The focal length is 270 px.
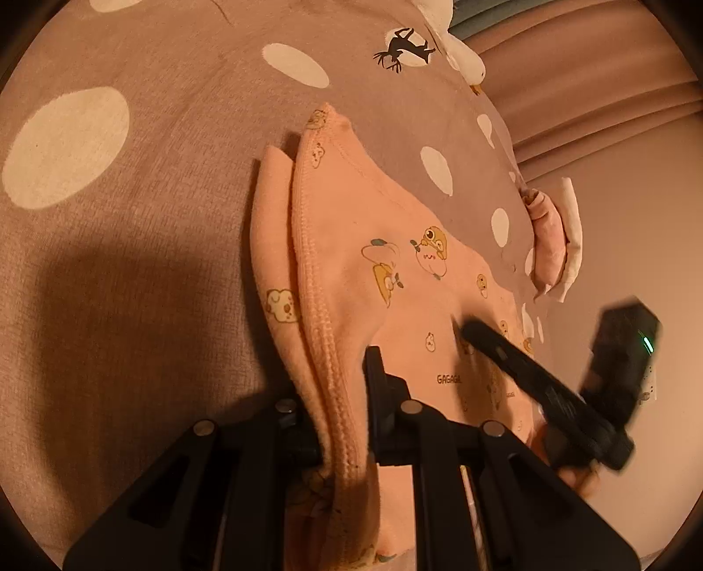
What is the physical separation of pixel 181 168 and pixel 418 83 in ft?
0.977

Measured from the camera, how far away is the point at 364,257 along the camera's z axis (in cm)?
12.9

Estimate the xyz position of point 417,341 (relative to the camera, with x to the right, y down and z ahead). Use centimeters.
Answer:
(3.8, 3.1, 14.9)

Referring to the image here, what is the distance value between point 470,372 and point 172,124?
0.782 feet

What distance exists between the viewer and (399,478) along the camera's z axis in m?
0.112

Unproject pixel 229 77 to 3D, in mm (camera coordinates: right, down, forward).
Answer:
(-74, -127, 113)

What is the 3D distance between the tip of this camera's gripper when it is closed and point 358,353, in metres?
0.039

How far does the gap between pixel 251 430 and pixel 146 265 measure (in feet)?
0.209

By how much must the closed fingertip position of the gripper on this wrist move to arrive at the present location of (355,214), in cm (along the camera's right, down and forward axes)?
(0.3, -7.3, 0.7)

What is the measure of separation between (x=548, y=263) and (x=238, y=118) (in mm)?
630

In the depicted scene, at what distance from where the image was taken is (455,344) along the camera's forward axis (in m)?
0.176

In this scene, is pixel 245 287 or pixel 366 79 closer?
pixel 245 287

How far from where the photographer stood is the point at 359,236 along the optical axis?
0.434ft

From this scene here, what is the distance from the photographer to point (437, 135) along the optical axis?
11.16 inches

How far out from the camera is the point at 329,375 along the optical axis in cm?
8.0

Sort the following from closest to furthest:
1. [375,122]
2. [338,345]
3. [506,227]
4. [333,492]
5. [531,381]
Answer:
[333,492] < [338,345] < [531,381] < [375,122] < [506,227]

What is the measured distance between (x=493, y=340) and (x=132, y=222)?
20.4 cm

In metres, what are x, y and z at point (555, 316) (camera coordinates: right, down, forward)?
(0.922, 0.130, 0.955)

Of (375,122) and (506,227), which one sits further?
(506,227)

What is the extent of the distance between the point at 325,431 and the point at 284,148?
13.7 cm

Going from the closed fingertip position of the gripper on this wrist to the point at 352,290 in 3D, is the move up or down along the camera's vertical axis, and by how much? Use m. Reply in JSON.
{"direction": "up", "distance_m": 0.033}

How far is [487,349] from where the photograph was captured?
16.4 centimetres

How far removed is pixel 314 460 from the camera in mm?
67

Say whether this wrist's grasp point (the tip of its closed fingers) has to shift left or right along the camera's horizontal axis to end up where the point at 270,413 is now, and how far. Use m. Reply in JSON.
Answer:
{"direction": "left", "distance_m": 0.025}

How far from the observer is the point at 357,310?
0.106m

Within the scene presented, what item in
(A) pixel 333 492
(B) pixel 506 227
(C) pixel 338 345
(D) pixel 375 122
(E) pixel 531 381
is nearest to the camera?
(A) pixel 333 492
